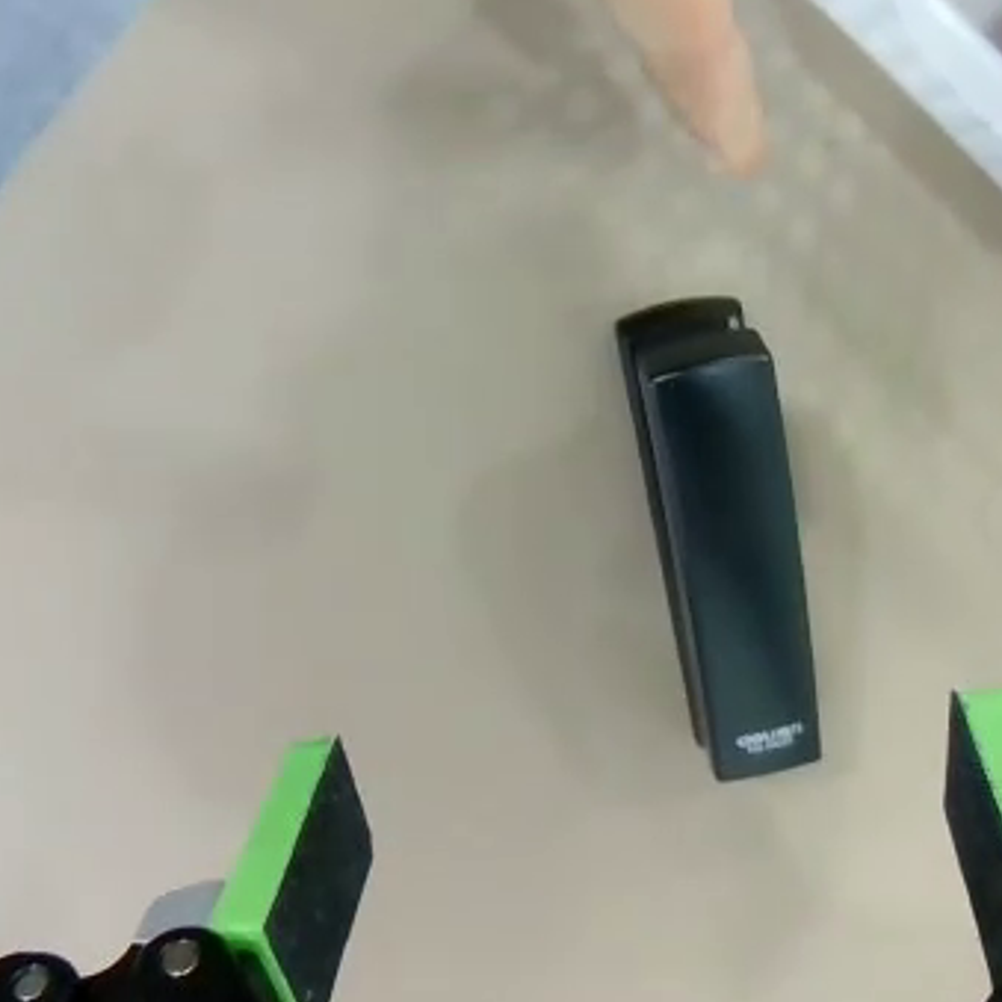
the black stapler end-to-end length: 119 mm
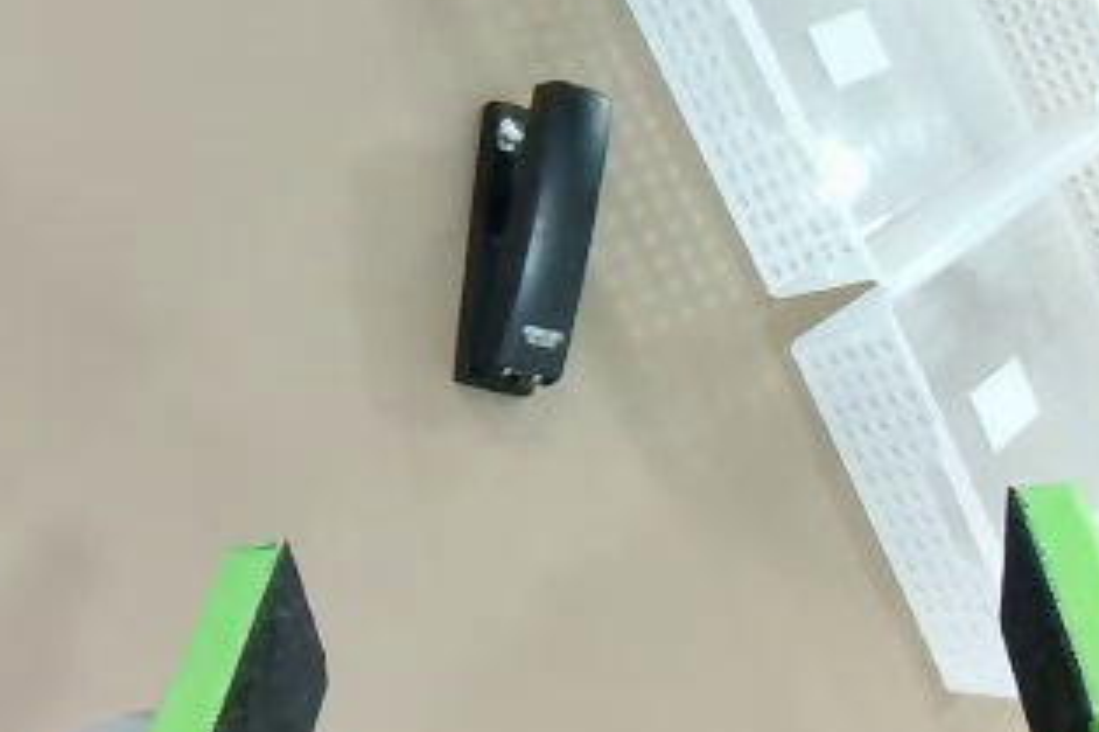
the stapler end-to-end length: 118 mm
